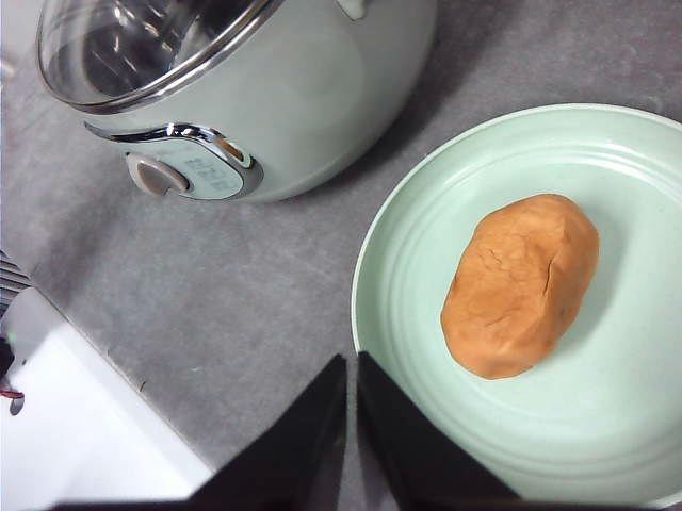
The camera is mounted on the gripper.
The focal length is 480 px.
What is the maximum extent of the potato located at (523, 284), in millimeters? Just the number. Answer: 89
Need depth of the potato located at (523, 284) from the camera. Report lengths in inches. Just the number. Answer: 8.1
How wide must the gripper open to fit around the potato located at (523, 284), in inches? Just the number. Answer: 2.3
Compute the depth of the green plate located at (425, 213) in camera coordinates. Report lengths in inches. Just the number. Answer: 11.5
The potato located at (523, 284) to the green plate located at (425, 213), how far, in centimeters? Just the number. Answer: 9.9
